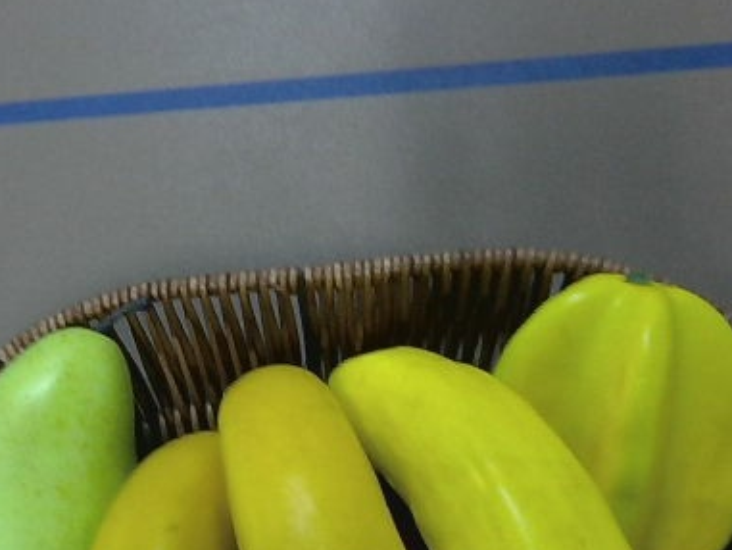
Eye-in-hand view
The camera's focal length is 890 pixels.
I need to know: is the spot at (x=191, y=24) over 56 cm from the camera?
nope

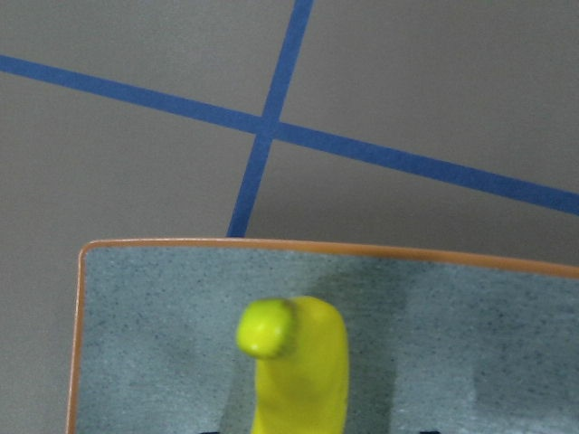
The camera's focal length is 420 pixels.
I need to know: is the spot at (x=300, y=396) over 9 cm from the camera?
yep

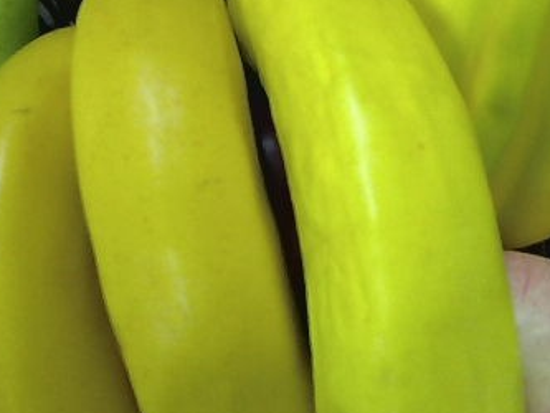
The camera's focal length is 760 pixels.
I need to know: is the spot at (x=132, y=377) over 7 cm from the camera?
yep

